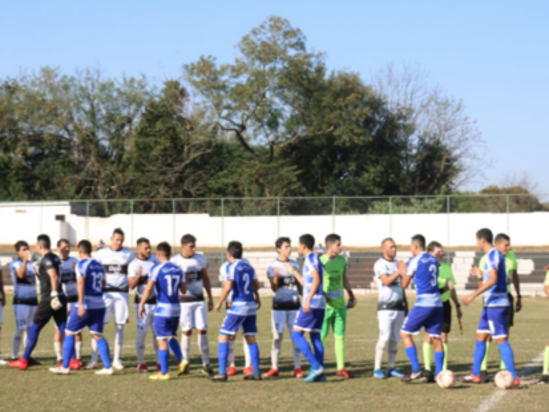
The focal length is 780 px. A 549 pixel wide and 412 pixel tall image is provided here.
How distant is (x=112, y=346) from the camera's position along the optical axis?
1631 centimetres

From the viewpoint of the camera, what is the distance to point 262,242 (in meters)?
36.1

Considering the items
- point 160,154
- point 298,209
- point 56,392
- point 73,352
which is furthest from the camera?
point 160,154

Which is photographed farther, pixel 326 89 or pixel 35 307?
pixel 326 89

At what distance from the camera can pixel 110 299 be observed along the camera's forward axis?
42.7ft

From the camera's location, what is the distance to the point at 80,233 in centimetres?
3892

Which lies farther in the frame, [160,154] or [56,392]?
[160,154]

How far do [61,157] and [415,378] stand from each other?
48680 millimetres

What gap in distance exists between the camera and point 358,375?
40.1ft

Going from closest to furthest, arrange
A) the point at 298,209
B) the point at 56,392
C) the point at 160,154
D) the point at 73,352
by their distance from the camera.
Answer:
the point at 56,392 → the point at 73,352 → the point at 298,209 → the point at 160,154

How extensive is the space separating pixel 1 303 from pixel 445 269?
24.5ft

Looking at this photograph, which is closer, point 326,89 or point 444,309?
point 444,309

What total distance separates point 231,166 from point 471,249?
68.3ft

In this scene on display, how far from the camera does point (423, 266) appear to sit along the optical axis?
11.3 m

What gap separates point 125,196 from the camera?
52.9 m

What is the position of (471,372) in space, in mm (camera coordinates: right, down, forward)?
(3056, 2593, 12272)

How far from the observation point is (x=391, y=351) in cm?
1215

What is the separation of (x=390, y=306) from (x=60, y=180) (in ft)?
153

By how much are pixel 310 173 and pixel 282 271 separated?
4466cm

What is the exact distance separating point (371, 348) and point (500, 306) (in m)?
4.72

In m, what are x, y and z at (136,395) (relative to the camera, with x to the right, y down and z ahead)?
(-1.86, 2.54, 10.46)

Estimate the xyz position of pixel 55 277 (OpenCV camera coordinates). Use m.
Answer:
(-3.58, 1.16, 12.69)

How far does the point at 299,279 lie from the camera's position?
11992mm
